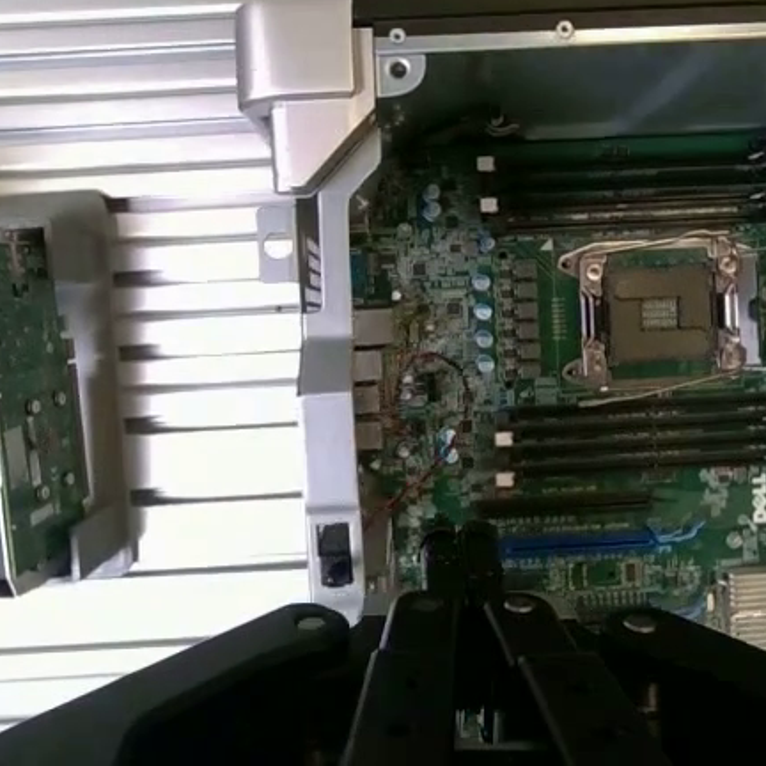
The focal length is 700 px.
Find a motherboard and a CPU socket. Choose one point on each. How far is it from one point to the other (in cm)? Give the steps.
Motherboard: at (616, 350), depth ≈ 35.8 cm
CPU socket: at (660, 309), depth ≈ 35.8 cm
Offset in the image plane ≈ 3.1 cm
Depth offset = 35.8 − 35.8 = 0.0 cm
Straight-line distance = √(offset in the image plane² + depth offset²) = √(3.1² + 0.0²) = 3.1 cm
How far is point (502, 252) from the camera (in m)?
0.357
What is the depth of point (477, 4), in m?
0.207
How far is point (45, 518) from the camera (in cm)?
32.4
